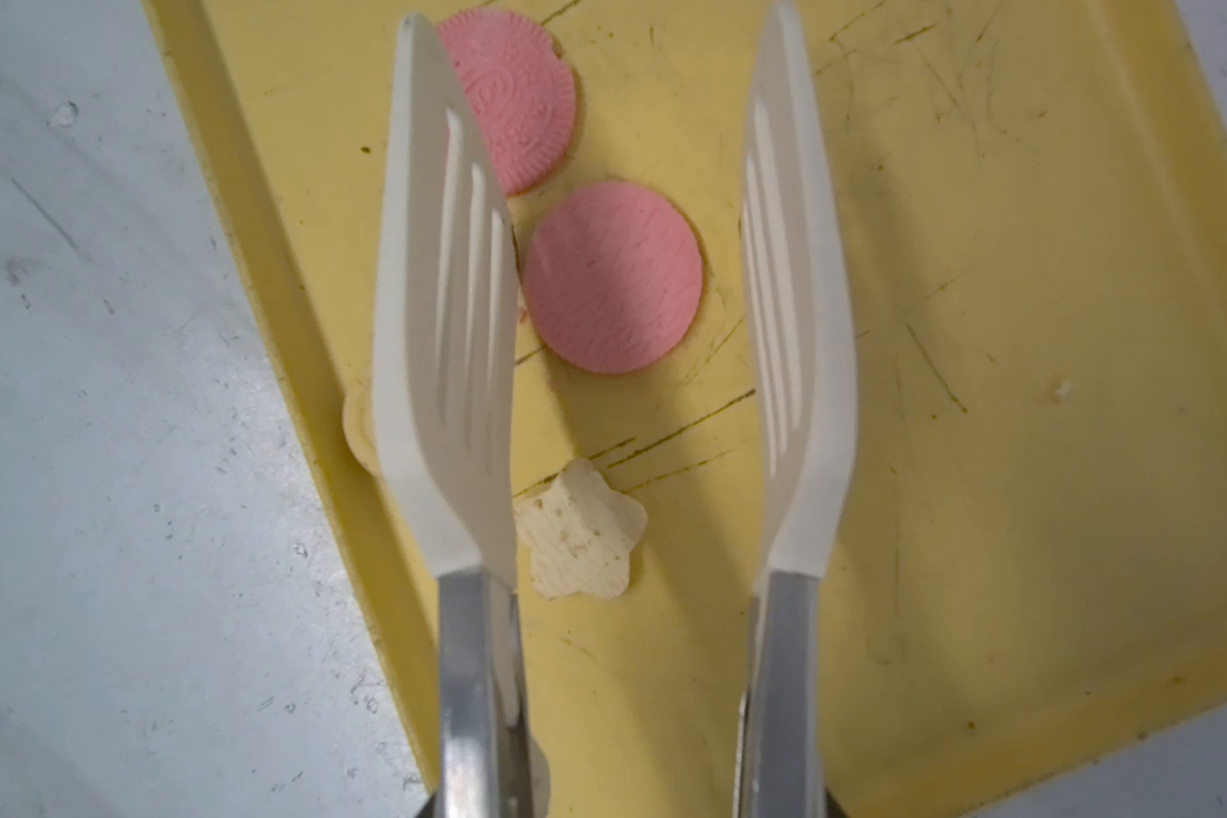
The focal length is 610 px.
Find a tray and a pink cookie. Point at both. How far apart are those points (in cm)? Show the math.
Tray: pixel (1102, 551), depth ≈ 14.8 cm
Pink cookie: pixel (613, 257), depth ≈ 14.6 cm
Offset across the image ≈ 13.7 cm
Depth offset = 14.8 - 14.6 = 0.2 cm
Straight-line distance = √(offset across the image² + depth offset²) = √(13.7² + 0.2²) = 13.7 cm
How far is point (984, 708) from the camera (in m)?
0.148
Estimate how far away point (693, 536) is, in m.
0.149
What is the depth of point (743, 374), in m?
0.150
